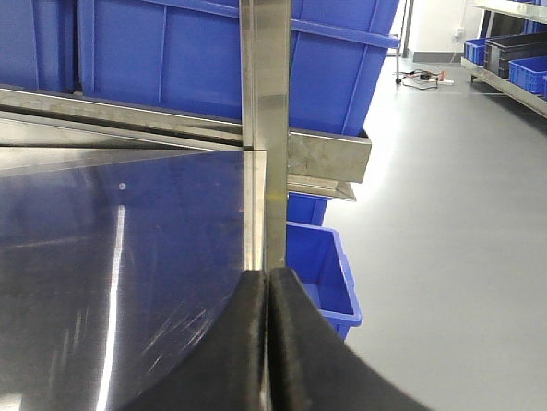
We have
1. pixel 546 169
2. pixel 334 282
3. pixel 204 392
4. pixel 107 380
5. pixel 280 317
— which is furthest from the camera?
pixel 546 169

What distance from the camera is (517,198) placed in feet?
7.442

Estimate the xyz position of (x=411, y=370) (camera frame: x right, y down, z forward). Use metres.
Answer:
(0.382, 0.457, 1.299)

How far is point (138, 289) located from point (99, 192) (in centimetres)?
19.5

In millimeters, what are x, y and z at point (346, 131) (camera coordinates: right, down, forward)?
(118, -120, 737)

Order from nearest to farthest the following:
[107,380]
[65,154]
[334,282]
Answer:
[107,380]
[65,154]
[334,282]

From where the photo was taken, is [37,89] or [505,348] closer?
[37,89]

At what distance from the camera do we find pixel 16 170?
0.565 meters

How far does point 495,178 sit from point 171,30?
2.244 metres

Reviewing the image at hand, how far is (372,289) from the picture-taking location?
1613mm

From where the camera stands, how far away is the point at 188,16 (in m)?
0.645

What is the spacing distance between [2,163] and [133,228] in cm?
26.6

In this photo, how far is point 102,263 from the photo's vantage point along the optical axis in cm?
38.7

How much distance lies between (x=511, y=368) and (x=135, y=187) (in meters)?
1.236

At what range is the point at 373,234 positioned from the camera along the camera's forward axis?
1.931 metres

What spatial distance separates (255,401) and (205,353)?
0.016 metres

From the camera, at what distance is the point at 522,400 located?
122.3 centimetres

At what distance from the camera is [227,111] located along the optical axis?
71.5cm

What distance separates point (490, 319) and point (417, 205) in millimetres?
774

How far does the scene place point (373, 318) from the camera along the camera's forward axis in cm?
148.7

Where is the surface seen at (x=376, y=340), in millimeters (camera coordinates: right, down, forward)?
(310, 404, 1402)

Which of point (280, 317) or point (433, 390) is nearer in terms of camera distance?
point (280, 317)

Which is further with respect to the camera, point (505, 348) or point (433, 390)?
point (505, 348)
